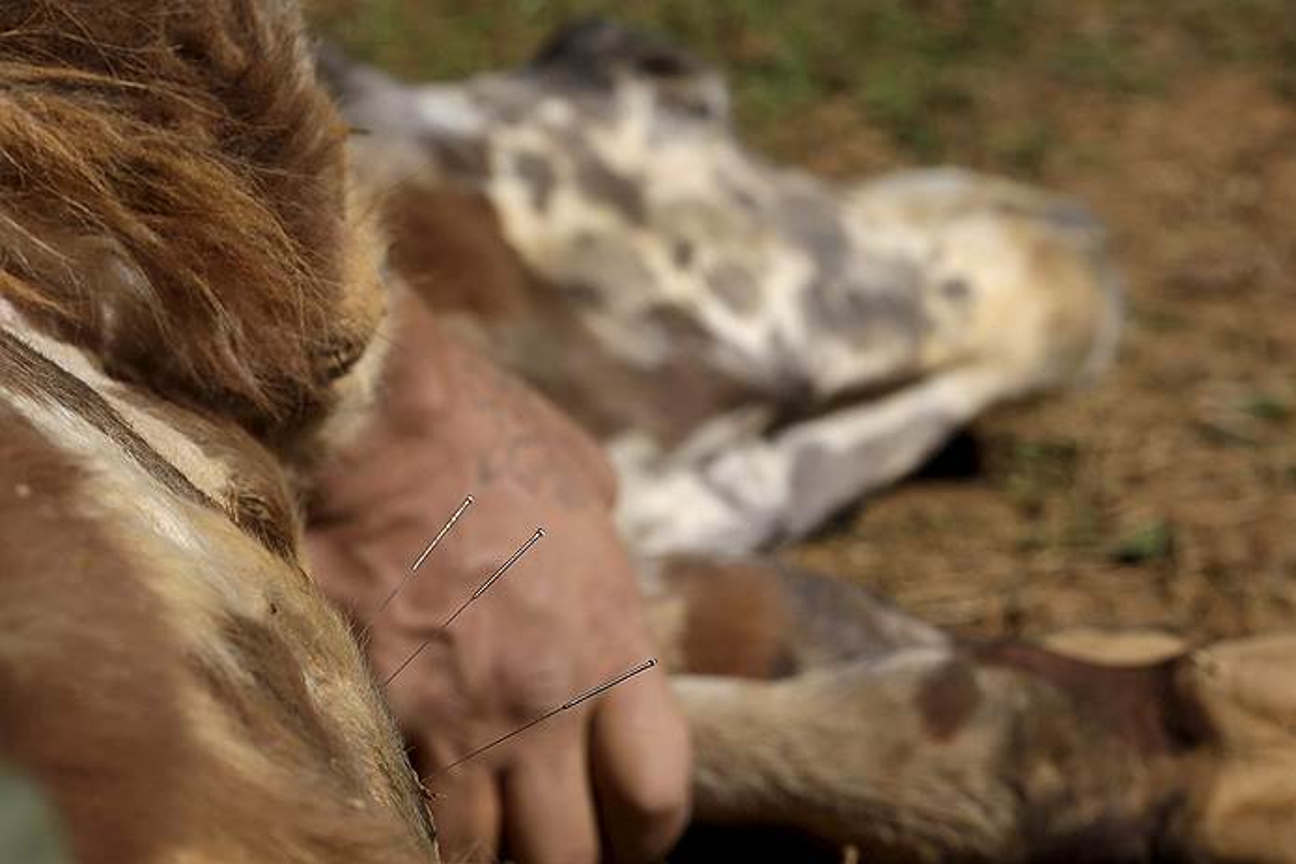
Question: distance camera the thin metal needle located at (546, 717)
A) 37 in
B) 12 in
C) 21 in
Answer: C)

